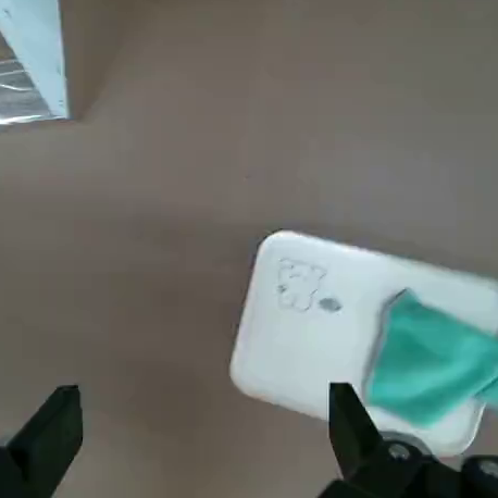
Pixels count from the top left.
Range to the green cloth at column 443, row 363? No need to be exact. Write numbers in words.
Forty-seven centimetres.
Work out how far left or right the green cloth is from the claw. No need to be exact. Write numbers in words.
Right twenty-five centimetres.
